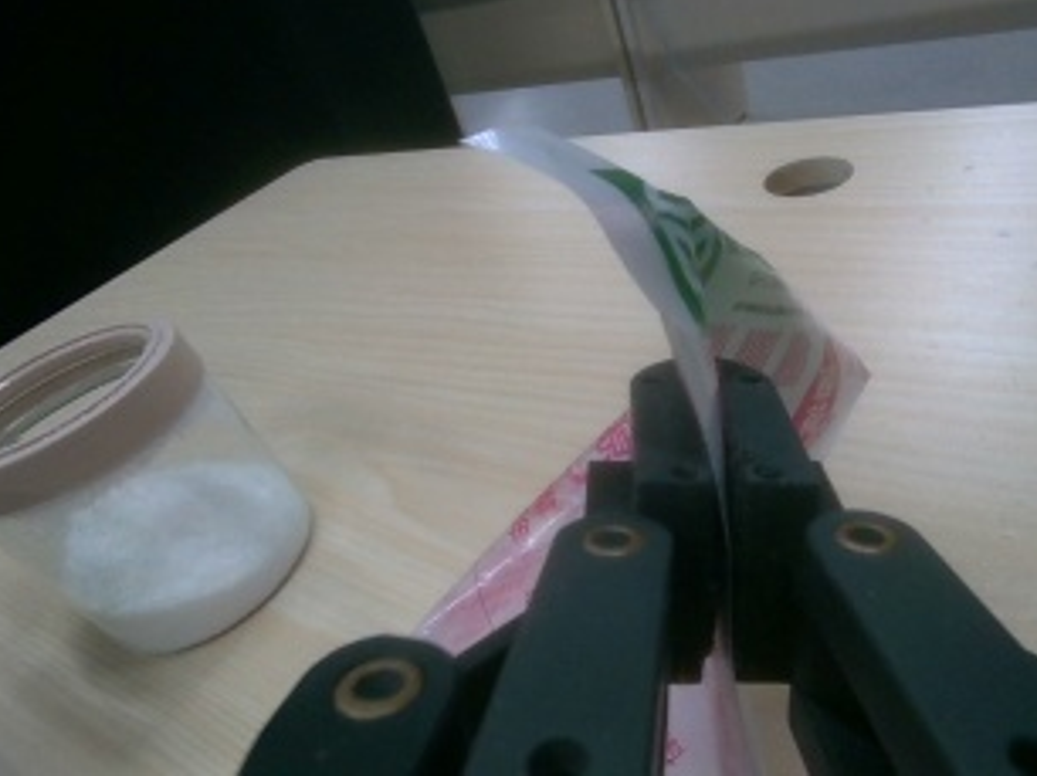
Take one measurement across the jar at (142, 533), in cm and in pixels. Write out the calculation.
Real span ≈ 11.1 cm
Opposite edges: (22, 370), (215, 632)
Span in pixels = √((215 - 22)² + (632 - 370)²) = 325 px
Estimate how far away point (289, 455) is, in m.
0.337
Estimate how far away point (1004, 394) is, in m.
0.251
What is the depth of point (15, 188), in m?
0.806
